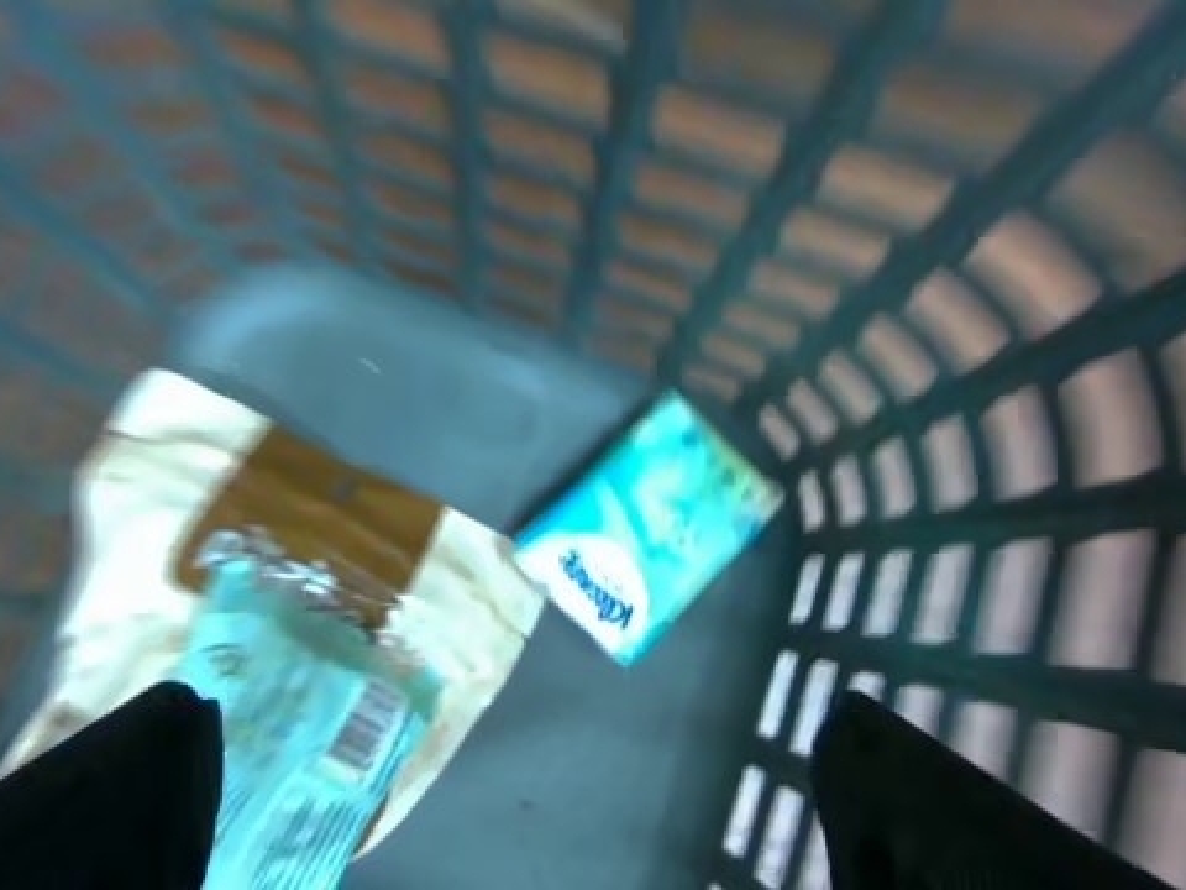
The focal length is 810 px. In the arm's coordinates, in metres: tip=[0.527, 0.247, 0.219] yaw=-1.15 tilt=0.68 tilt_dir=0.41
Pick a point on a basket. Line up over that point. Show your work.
Basket: pixel (999, 372)
Going straight down, the gripper lands at: (494, 665)
Offset right in the image ≈ 0.105 m
Offset up in the image ≈ 0.066 m
Image right, in the arm's axes = (cos(yaw), sin(yaw)) = (cos(-1.15), sin(-1.15)) = (0.408, -0.913)
Image up, in the arm's axes = (-sin(yaw), cos(yaw)) = (0.913, 0.408)
Move = offset right × image right + offset up × image up = 0.105 × (0.408, -0.913) + 0.066 × (0.913, 0.408) = (0.103, -0.069) m
Target = tip + move = (0.527, 0.247) + (0.103, -0.069) = (0.630, 0.178) m
Length of the move = √(0.103² + (-0.069)²) = 0.124 m
Already lined up (within 0.02 m)? 0.124 ≥ 0.02, so no
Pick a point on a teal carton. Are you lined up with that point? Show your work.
Teal carton: pixel (665, 557)
Going straight down, the gripper lands at: (494, 665)
Offset right in the image ≈ 0.053 m
Offset up in the image ≈ 0.034 m
Image right, in the arm's axes = (cos(yaw), sin(yaw)) = (cos(-1.15), sin(-1.15)) = (0.408, -0.913)
Image up, in the arm's axes = (-sin(yaw), cos(yaw)) = (0.913, 0.408)
Move = offset right × image right + offset up × image up = 0.053 × (0.408, -0.913) + 0.034 × (0.913, 0.408) = (0.053, -0.035) m
Target = tip + move = (0.527, 0.247) + (0.053, -0.035) = (0.580, 0.212) m
Length of the move = √(0.053² + (-0.035)²) = 0.064 m
Lined up (within 0.02 m)? 0.064 ≥ 0.02, so no
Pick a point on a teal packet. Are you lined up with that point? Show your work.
Teal packet: pixel (297, 718)
Going straight down, the gripper lands at: (494, 665)
Offset right in the image ≈ -0.055 m
Offset up in the image ≈ -0.014 m
Image right, in the arm's axes = (cos(yaw), sin(yaw)) = (cos(-1.15), sin(-1.15)) = (0.408, -0.913)
Image up, in the arm's axes = (-sin(yaw), cos(yaw)) = (0.913, 0.408)
Move = offset right × image right + offset up × image up = -0.055 × (0.408, -0.913) + (-0.014) × (0.913, 0.408) = (-0.035, 0.045) m
Target = tip + move = (0.527, 0.247) + (-0.035, 0.045) = (0.492, 0.292) m
Length of the move = √((-0.035)² + 0.045²) = 0.057 m
Lined up (within 0.02 m)? 0.057 ≥ 0.02, so no
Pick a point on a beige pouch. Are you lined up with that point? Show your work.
Beige pouch: pixel (268, 517)
Going straight down, the gripper lands at: (494, 665)
Offset right in the image ≈ -0.073 m
Offset up in the image ≈ 0.045 m
Image right, in the arm's axes = (cos(yaw), sin(yaw)) = (cos(-1.15), sin(-1.15)) = (0.408, -0.913)
Image up, in the arm's axes = (-sin(yaw), cos(yaw)) = (0.913, 0.408)
Move = offset right × image right + offset up × image up = -0.073 × (0.408, -0.913) + 0.045 × (0.913, 0.408) = (0.011, 0.085) m
Target = tip + move = (0.527, 0.247) + (0.011, 0.085) = (0.538, 0.332) m
Length of the move = √(0.011² + 0.085²) = 0.086 m
Lined up (within 0.02 m)? 0.086 ≥ 0.02, so no
